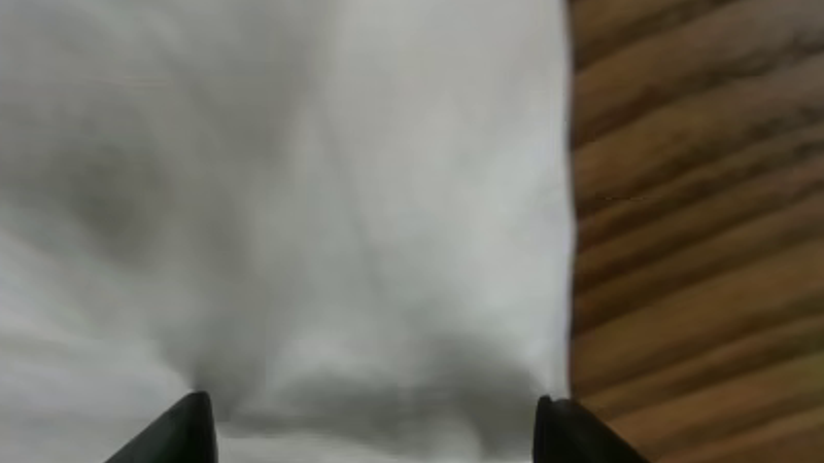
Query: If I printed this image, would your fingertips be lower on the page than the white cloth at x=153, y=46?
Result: yes
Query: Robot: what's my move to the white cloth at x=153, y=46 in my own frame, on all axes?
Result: left by 0.9in, then up by 2.2in, then back by 0.3in
